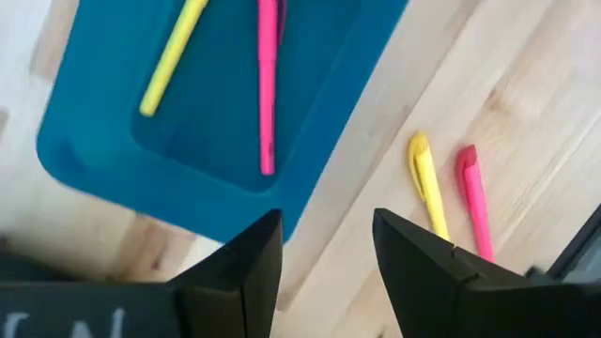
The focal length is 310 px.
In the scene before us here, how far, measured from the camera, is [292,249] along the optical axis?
0.235 meters

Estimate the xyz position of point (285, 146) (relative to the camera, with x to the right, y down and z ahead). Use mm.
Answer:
(-13, -17, 213)

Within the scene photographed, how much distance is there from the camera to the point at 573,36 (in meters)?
0.218

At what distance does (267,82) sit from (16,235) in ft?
0.655

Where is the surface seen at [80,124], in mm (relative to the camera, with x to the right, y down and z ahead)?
(-109, -23, 147)

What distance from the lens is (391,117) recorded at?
217mm

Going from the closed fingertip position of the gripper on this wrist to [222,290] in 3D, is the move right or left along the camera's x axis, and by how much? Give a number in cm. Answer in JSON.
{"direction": "left", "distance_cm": 2.3}

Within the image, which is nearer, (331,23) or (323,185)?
(331,23)

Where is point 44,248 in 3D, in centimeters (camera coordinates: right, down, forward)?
(-18.1, 5.4, 21.0)

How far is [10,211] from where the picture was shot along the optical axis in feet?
0.659

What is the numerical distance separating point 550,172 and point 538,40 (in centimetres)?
10.5

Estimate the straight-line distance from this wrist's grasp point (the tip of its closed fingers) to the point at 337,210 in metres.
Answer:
0.123

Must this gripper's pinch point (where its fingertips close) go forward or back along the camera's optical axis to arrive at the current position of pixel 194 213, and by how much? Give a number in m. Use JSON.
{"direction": "forward", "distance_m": 0.059}

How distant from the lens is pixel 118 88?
0.575 ft

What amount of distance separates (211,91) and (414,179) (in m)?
0.159

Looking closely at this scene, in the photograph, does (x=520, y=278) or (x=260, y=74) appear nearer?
(x=520, y=278)

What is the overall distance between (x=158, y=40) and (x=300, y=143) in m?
0.109

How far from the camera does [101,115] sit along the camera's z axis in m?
0.163

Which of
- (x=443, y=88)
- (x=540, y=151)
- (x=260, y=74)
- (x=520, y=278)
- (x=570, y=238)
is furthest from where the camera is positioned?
(x=570, y=238)

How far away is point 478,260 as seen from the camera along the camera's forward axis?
0.222ft

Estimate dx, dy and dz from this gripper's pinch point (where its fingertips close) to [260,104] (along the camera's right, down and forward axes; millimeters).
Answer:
(-38, -63, 88)

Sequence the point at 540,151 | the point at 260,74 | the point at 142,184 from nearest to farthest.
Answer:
the point at 142,184, the point at 260,74, the point at 540,151

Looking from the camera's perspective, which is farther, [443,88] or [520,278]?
[443,88]

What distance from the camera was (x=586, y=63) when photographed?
0.225 meters

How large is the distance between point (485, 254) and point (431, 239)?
216 millimetres

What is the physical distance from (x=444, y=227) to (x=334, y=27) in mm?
171

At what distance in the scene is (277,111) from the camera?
20.6 cm
